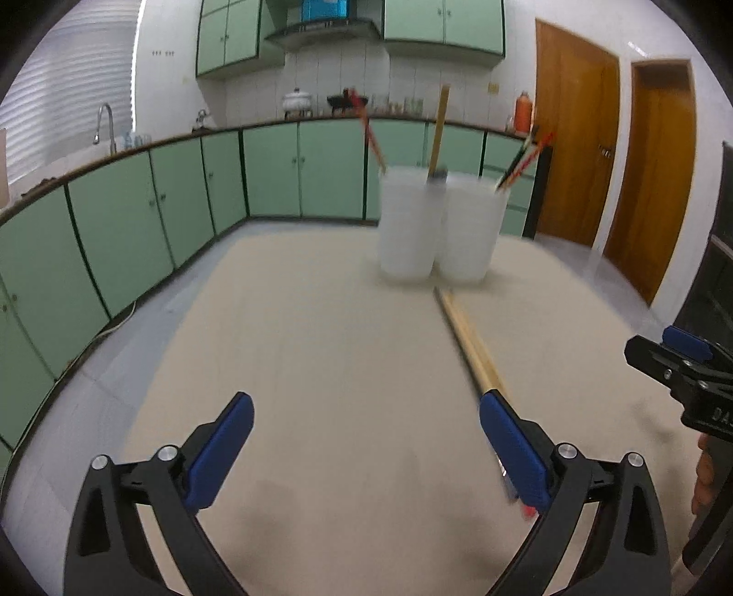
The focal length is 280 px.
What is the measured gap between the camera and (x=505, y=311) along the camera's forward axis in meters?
0.29

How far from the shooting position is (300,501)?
0.442 ft

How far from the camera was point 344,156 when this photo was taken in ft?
5.27

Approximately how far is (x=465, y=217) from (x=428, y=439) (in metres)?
0.23

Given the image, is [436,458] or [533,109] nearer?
[436,458]

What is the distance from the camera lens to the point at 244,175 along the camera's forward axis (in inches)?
70.23

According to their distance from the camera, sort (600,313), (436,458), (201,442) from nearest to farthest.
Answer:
(201,442) → (436,458) → (600,313)

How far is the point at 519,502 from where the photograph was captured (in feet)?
0.42

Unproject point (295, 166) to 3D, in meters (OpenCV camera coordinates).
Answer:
(-0.484, -0.998, 1.700)

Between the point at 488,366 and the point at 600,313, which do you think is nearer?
the point at 488,366

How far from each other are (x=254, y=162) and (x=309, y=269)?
1860mm

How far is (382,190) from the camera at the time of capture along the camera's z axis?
27.8 cm

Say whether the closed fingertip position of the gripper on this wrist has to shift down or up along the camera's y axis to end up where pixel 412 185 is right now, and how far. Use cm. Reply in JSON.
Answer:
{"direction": "up", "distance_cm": 16.1}

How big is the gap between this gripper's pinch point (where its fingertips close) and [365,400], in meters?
0.07

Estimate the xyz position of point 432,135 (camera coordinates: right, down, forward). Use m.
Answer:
(0.403, -1.060, 1.421)

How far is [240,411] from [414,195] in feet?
0.83

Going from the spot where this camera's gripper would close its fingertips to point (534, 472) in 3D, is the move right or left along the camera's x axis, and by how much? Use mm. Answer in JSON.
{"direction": "right", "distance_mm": 50}

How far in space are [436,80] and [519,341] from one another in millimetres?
2242

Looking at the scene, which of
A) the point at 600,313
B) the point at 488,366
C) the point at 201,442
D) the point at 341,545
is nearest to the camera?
the point at 201,442

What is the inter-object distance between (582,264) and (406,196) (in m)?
2.15

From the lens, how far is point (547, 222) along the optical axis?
6.596 ft

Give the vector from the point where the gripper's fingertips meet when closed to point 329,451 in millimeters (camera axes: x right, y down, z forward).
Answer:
(-23, 55, 33)

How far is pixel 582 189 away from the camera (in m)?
1.73

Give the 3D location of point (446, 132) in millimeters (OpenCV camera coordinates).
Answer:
(486, -1077, 1387)

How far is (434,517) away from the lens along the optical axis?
0.418ft

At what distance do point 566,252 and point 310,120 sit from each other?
7.005 ft

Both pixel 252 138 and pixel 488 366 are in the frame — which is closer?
pixel 488 366
